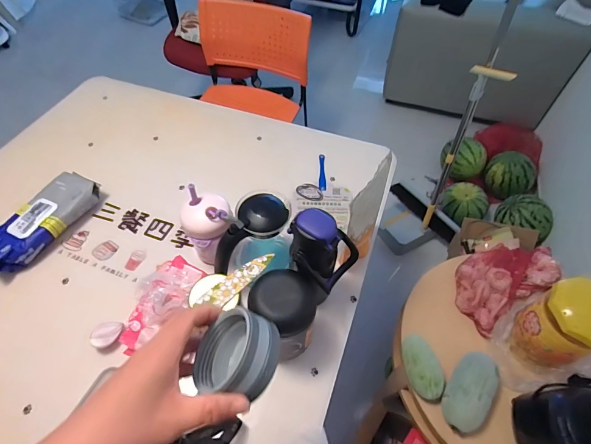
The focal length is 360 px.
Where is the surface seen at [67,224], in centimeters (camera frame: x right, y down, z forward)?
(-49.4, 0.6, 77.7)

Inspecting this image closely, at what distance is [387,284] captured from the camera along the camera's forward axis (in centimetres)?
163.6

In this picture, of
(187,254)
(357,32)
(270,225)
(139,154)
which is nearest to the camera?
(270,225)

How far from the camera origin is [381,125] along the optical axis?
2.233 m

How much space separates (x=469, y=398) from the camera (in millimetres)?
771

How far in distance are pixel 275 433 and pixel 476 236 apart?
1142mm

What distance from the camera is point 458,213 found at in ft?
5.141

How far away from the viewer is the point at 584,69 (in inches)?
63.30

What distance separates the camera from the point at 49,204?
0.786 m

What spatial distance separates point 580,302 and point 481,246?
2.222 feet

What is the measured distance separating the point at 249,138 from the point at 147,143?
27.9 centimetres

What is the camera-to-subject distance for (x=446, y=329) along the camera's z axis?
96.7 cm

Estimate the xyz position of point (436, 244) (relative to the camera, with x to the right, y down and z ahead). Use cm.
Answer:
(61.1, 9.9, 155.6)

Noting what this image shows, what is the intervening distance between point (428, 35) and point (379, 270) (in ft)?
3.853

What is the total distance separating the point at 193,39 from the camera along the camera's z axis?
5.267 feet

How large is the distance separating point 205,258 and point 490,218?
4.793 ft

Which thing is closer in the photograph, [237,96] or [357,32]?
[237,96]

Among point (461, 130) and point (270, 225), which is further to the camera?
point (461, 130)

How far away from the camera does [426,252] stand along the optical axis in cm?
157.6

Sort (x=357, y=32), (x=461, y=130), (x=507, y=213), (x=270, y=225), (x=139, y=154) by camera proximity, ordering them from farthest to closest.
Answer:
1. (x=357, y=32)
2. (x=507, y=213)
3. (x=461, y=130)
4. (x=139, y=154)
5. (x=270, y=225)

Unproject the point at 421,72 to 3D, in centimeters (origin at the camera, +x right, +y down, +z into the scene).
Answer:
(65.8, -78.2, 187.7)

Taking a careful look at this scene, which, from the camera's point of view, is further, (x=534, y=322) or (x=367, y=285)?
(x=367, y=285)

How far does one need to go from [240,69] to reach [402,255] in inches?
42.90
